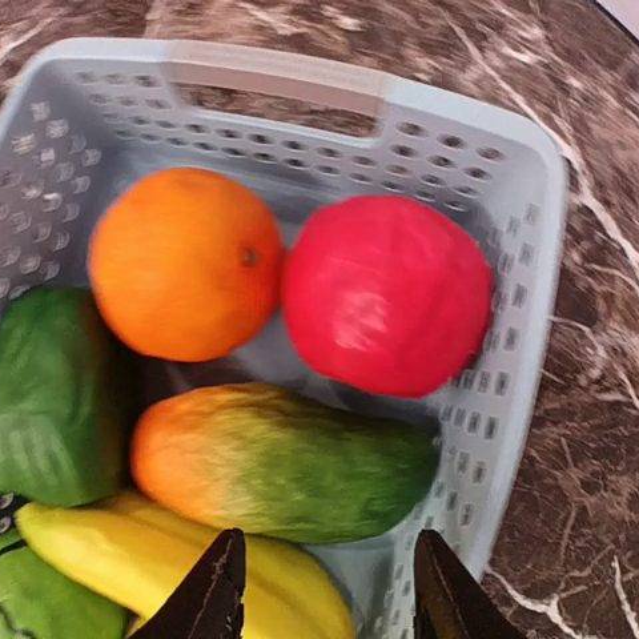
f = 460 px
Question: Viewing this image upside down (turned, not mirrored), which side of the red ball seen at (386, 286) is the orange ball seen at (185, 252) on, left or right?
Answer: Right.

Question: If this photo were printed on thin paper and viewed through the back against a light, would the orange ball seen at (185, 252) appear to the left or right of the red ball seen at (386, 286)?
Answer: Right.

